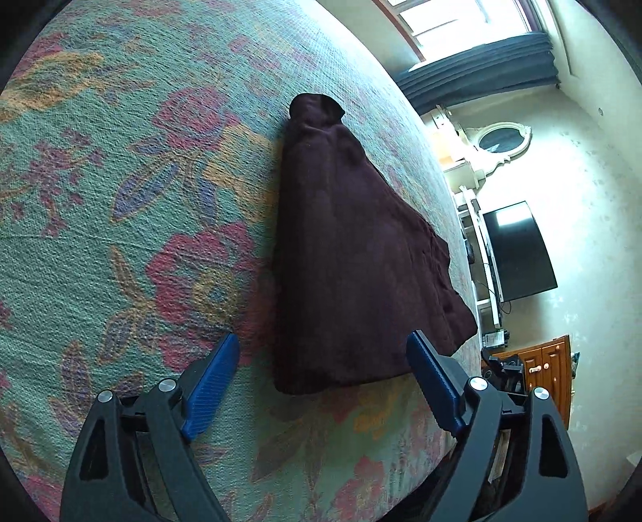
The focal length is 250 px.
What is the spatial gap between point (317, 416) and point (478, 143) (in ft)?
10.32

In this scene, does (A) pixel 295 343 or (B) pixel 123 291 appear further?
(A) pixel 295 343

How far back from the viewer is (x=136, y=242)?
8.6cm

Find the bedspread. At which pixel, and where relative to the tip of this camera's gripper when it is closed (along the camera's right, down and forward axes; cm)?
(120, 209), offset (-8.9, -6.2, -5.0)

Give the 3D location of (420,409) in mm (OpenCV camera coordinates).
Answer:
(128, 180, 264)

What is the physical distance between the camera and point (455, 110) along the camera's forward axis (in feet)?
7.63

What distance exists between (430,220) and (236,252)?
479mm

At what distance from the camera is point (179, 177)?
0.11 m

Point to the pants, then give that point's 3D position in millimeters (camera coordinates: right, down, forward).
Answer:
[353, 257], at (22, -9, 166)

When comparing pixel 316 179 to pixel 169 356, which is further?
pixel 316 179

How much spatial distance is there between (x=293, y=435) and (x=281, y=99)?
0.919 ft

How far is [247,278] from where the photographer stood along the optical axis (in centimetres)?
13.0

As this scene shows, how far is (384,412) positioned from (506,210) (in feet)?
7.33

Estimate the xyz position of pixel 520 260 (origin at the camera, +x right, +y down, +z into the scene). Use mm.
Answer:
(1552, -73, 1466)

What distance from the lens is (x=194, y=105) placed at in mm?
125

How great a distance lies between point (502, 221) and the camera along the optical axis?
5.460ft

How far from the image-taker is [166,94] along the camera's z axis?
0.11 m

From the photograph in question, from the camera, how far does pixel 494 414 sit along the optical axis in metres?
0.05

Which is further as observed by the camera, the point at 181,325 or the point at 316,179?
the point at 316,179
